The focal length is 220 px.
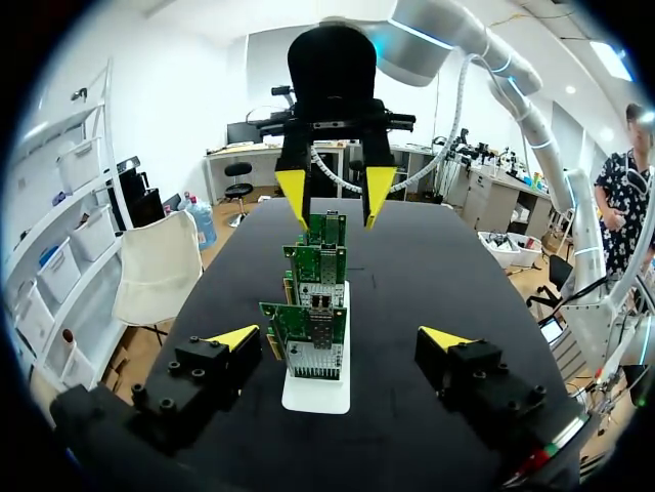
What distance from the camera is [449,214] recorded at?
0.65 metres

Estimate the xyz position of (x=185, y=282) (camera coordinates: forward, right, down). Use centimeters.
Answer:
(91.5, -79.2, 16.4)

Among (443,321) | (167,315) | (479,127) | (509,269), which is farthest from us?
(479,127)

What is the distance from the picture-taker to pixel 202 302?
32.5 centimetres

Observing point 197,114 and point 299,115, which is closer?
point 299,115

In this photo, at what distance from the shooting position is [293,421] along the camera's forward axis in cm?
18.6

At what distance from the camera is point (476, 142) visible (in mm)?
2362

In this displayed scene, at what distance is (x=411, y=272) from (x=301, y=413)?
0.33 m

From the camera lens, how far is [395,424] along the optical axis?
0.601 ft

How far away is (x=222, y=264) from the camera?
1.364 feet

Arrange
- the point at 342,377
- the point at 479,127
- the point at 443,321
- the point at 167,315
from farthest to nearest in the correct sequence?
the point at 479,127 > the point at 167,315 > the point at 443,321 > the point at 342,377

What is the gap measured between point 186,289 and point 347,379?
1.02 metres

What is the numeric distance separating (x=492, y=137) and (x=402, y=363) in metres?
3.51

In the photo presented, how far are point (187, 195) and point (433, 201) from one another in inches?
105.21

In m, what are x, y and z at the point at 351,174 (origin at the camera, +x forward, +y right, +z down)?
(2.451, 0.167, -0.904)

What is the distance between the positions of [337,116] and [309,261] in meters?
0.14

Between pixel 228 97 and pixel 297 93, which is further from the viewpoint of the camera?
pixel 228 97

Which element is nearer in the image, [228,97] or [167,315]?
[167,315]

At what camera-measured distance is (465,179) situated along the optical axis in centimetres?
197.4

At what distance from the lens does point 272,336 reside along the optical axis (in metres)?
0.17

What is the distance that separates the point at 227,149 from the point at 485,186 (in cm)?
310.6

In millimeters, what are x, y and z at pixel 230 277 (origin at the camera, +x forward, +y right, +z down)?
(387, -211, 52)

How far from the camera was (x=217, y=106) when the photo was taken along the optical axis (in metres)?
2.16
